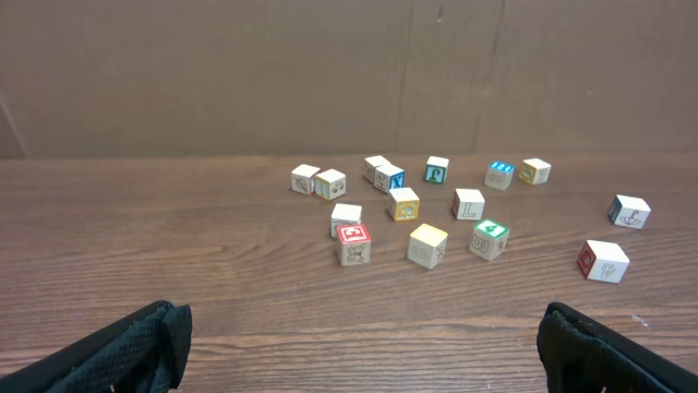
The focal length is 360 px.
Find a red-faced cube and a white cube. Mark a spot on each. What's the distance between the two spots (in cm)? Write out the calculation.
Red-faced cube: at (354, 238), depth ≈ 36.2 cm
White cube: at (469, 200), depth ≈ 44.1 cm
Difference across the image ≈ 14.8 cm
Depth difference = 44.1 − 36.2 = 7.9 cm
Straight-line distance = √(difference across the image² + depth difference²) = √(14.8² + 7.9²) = 16.8 cm
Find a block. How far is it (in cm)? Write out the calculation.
Pixel: (602, 260)
Edge pixels: (600, 279), (606, 243)
Size in the image = √((606 − 600)² + (279 − 243)²) = 36 px
Real size ≈ 3.8 cm
Depth = focal length × real size ÷ size in the image = 360 × 3.8 ÷ 36 = 38.0 cm
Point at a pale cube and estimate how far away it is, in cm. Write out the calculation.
Pixel: (491, 233)
Edge pixels: (483, 257), (494, 222)
Size in the image = √((494 − 483)² + (257 − 222)²) = 37 px
Real size ≈ 4.1 cm
Depth = focal length × real size ÷ size in the image = 360 × 4.1 ÷ 37 = 39.9 cm
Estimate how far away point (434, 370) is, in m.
0.270
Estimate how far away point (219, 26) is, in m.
0.526
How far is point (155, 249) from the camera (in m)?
0.382
